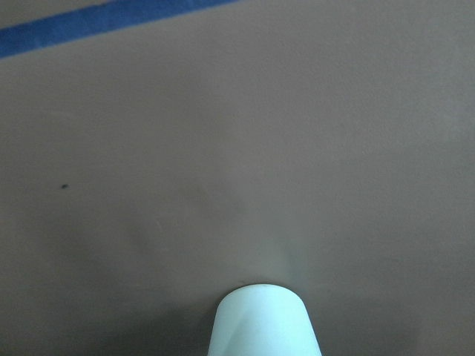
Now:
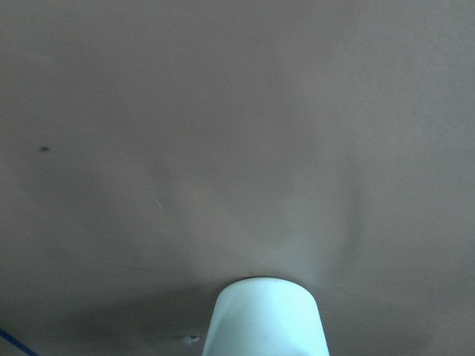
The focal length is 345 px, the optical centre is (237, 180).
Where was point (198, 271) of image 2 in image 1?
[197, 285]
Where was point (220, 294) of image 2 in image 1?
[218, 306]
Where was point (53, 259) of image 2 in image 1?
[70, 288]
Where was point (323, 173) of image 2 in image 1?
[285, 182]
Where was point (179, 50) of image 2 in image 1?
[162, 100]
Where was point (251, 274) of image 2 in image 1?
[243, 282]
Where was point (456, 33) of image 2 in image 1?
[355, 67]
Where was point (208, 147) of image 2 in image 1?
[192, 171]
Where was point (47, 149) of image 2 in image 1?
[67, 186]
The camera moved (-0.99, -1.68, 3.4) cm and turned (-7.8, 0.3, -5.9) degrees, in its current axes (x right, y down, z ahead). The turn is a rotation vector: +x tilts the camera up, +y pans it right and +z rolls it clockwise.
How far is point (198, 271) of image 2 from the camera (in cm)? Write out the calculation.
Match in image 1: (197, 285)
Lens distortion: small
With the camera's turn undone = (197, 285) rotated by (7.8, -0.3, 5.9) degrees = (189, 231)
Shift in y = 231 - 271 = -40 px
Pixels from centre = 231 - 180 = 51 px
Depth = (focal length × move down - pixels from centre × move ahead) / shift = (345 × (-1.68) - 51 × 3.4) / (-40) = (-579.6 - 173.4) / (-40) = -753 / (-40) = 18.8 cm
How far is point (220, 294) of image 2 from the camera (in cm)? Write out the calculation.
Match in image 1: (218, 306)
Lens distortion: small
With the camera's turn undone = (218, 306) rotated by (7.8, -0.3, 5.9) degrees = (207, 253)
Shift in y = 253 - 294 = -41 px
Pixels from centre = 253 - 180 = 73 px
Depth = (focal length × move down - pixels from centre × move ahead) / shift = (345 × (-1.68) - 73 × 3.4) / (-41) = (-579.6 - 248.2) / (-41) = -827.8 / (-41) = 20.2 cm
